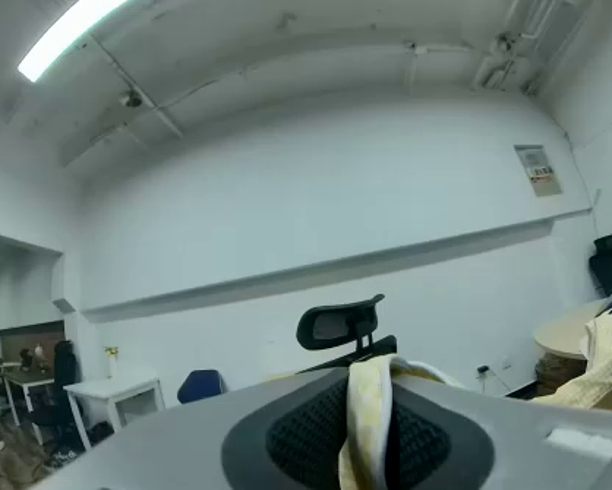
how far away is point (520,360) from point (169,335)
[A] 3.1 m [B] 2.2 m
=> [A]
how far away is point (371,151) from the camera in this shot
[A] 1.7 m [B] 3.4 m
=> [A]
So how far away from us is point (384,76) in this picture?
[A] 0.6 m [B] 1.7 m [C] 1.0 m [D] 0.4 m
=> [B]
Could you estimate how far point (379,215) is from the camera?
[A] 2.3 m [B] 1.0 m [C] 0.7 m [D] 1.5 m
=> [D]
